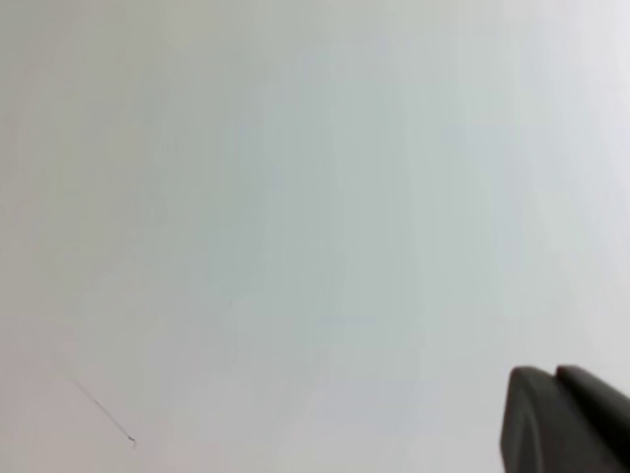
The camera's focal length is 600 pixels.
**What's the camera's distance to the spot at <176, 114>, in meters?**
0.407 meters, roughly.

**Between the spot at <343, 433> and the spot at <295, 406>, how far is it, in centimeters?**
About 3.8 centimeters.

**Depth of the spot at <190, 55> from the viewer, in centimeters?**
40.7 centimeters.

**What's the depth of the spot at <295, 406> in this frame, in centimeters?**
I'd say 41.8 centimeters.

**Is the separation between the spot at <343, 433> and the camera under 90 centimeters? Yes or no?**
yes

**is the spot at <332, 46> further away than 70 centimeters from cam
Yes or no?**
no

